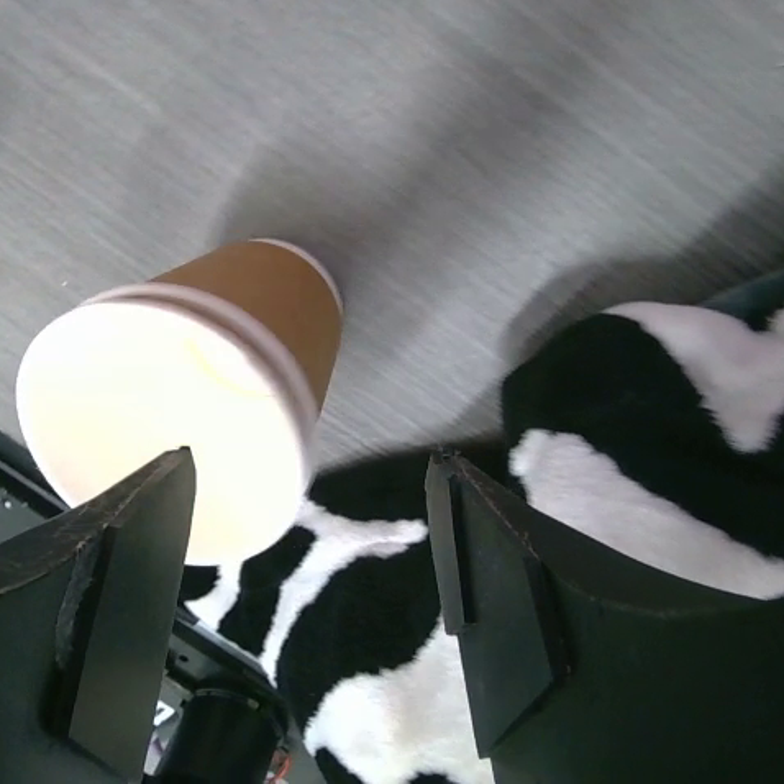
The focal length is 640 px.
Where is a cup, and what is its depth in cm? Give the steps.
Pixel: (210, 356)
Edge pixels: (23, 357), (315, 419)
Span in the image = sqrt((315 - 23)^2 + (419 - 357)^2) = 299 px
Actual span: about 8.0 cm
Depth = focal length * actual span / span in the image = 640 * 8.0 / 299 = 17.1 cm
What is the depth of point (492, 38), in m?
0.204
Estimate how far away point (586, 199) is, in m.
0.220
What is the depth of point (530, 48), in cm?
20.2
